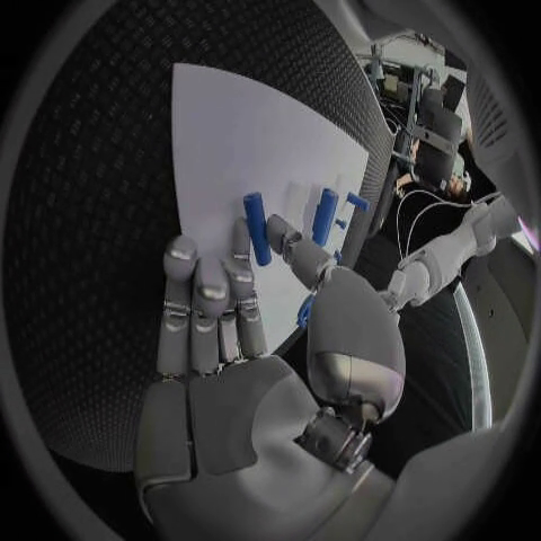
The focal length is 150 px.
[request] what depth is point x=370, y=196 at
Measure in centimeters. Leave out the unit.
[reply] 41.8
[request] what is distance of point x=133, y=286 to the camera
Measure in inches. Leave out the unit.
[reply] 3.5
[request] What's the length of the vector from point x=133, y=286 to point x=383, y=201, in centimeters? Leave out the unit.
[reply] 155.3
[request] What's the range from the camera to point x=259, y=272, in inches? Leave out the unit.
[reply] 7.1
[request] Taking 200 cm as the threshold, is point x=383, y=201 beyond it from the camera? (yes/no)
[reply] no
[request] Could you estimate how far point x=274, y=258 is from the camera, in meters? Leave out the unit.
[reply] 0.189
